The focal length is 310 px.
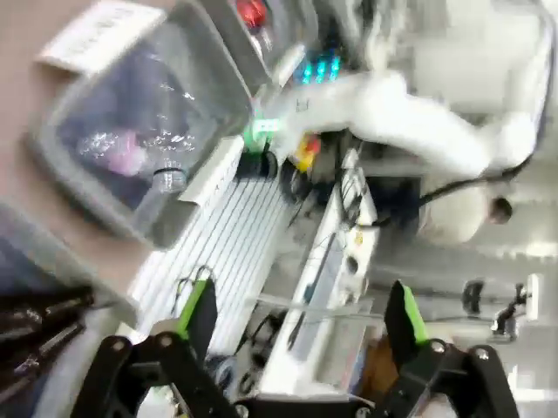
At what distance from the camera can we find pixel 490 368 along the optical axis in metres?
0.08

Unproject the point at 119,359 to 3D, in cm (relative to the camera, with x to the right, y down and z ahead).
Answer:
(-5.3, 4.3, 8.5)

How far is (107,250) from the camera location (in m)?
0.38

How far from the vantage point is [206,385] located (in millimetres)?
79

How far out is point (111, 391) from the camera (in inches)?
2.87

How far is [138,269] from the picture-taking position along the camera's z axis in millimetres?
428

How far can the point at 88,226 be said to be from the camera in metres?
0.36

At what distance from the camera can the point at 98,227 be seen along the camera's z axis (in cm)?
37.1

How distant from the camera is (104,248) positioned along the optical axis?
37.7 centimetres

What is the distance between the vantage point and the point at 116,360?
0.08m
